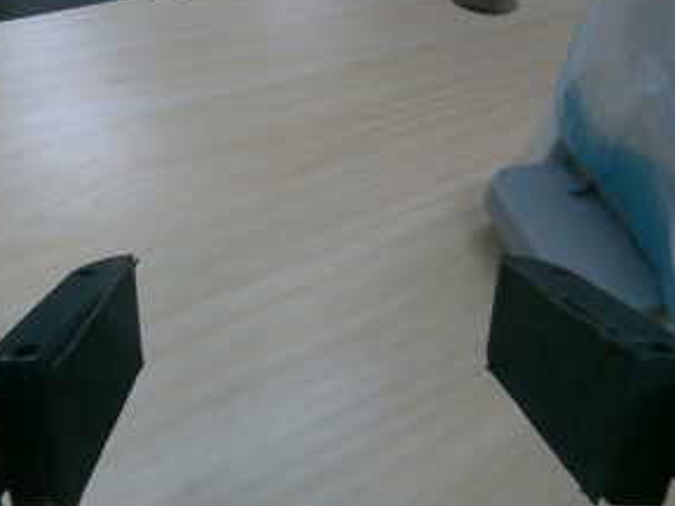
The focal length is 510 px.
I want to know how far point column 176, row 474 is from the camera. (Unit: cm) About 14.8 cm
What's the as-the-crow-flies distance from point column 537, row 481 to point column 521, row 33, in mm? About 276 mm
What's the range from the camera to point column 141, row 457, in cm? About 14.9 cm
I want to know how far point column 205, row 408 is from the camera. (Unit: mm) About 161 mm
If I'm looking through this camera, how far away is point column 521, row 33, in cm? About 33.7 cm
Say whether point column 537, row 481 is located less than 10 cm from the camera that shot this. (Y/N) N
